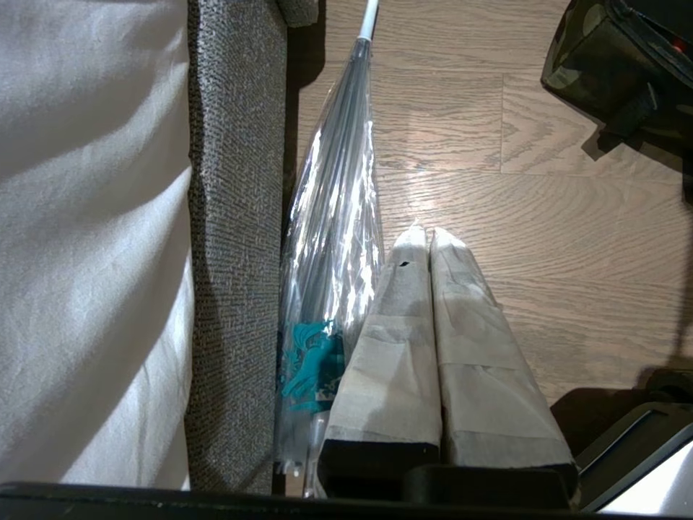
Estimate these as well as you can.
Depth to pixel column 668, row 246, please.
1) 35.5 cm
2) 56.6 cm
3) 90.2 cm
2) 56.6 cm
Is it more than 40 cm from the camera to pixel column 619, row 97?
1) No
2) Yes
2) Yes
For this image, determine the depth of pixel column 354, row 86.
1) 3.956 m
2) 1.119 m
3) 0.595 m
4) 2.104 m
3) 0.595 m
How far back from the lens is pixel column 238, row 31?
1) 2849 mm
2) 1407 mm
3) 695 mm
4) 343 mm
4) 343 mm
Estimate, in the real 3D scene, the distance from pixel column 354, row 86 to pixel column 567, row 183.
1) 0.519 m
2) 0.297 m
2) 0.297 m
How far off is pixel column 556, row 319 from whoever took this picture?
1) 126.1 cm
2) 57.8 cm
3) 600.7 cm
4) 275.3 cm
2) 57.8 cm
